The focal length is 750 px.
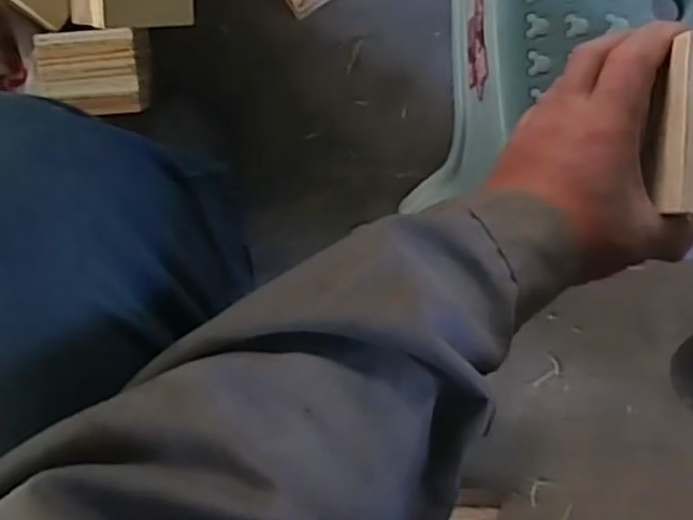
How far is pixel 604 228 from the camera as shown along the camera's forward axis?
0.40 m

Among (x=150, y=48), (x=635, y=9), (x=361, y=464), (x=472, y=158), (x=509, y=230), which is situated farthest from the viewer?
(x=150, y=48)

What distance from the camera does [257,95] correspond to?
31.16 inches

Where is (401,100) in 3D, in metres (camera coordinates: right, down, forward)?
(0.057, -0.170, 0.789)

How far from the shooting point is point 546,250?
0.38 metres

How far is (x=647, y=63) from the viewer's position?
1.307ft

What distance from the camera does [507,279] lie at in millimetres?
361

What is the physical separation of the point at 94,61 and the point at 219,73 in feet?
0.45

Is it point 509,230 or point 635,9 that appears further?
point 635,9

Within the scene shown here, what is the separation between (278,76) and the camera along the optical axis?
2.612 ft

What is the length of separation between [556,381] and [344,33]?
1.392 ft

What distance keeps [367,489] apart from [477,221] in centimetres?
14.1

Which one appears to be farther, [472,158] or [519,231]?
[472,158]

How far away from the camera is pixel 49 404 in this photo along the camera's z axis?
270 mm

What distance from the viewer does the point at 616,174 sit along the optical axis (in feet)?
1.30

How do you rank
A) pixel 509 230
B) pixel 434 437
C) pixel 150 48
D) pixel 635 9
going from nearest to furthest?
pixel 434 437, pixel 509 230, pixel 635 9, pixel 150 48

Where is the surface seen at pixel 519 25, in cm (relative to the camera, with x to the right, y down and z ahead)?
(11.0, -15.1, 48.0)

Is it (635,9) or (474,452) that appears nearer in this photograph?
(635,9)

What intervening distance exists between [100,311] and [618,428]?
65.1 centimetres

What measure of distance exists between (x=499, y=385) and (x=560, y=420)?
0.244 feet

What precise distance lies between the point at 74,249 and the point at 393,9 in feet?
1.93

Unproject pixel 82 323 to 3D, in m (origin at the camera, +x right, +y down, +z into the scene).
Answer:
(-0.101, 0.024, 0.279)

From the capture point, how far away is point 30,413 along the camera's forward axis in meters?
0.26
